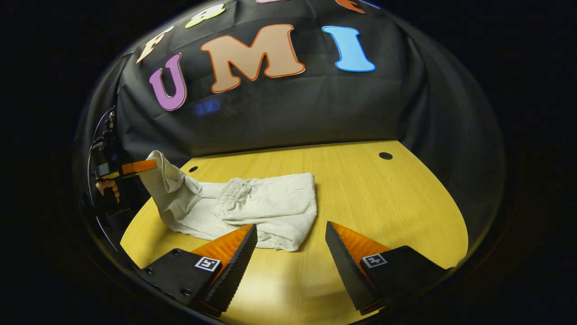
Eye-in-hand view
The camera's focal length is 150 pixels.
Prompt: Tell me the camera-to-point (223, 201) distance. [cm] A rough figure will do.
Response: 33

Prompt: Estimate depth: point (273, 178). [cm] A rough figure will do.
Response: 42

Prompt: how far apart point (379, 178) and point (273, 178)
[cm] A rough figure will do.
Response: 32

